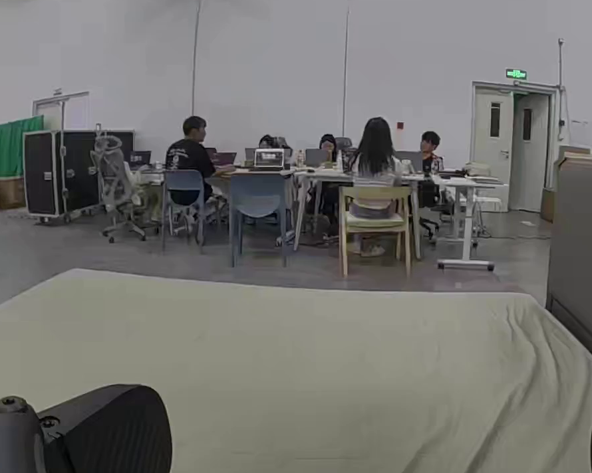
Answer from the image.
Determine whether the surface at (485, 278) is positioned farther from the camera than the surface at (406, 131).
no
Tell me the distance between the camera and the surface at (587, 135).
16.1 ft
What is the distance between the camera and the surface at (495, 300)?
3.9 ft
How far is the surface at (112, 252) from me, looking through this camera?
12.2 ft
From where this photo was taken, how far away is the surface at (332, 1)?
17.1 ft
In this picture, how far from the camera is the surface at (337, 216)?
15.2 ft
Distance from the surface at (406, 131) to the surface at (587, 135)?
10.6 ft
